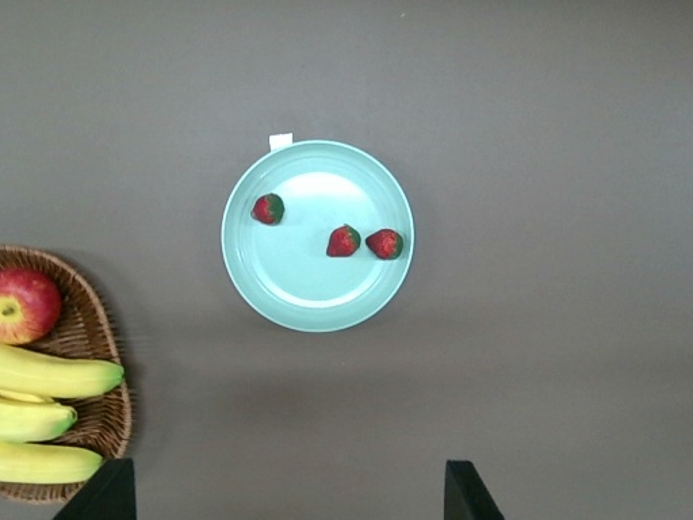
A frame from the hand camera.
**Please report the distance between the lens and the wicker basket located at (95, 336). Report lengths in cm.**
Depth: 54.3cm.

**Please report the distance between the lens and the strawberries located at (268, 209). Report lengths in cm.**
Depth: 52.0cm.

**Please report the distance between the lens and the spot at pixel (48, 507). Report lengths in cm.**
Depth: 57.3cm.

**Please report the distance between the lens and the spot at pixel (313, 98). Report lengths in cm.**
Depth: 55.0cm.

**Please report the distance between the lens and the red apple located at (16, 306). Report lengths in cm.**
Depth: 48.9cm.

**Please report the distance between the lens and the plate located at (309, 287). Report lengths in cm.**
Depth: 55.9cm.

